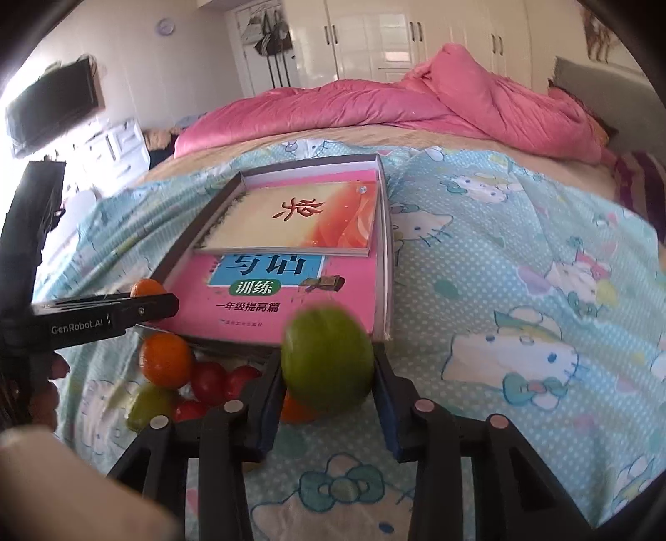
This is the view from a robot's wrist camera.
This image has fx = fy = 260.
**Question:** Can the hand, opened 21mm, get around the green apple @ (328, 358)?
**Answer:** No

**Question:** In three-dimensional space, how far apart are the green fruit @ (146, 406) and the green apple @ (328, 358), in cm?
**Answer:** 13.4cm

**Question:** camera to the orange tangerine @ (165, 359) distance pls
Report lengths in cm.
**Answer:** 13.2cm

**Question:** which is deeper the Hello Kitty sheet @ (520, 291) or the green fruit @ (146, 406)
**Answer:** The Hello Kitty sheet

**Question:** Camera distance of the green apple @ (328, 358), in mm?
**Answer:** 92mm

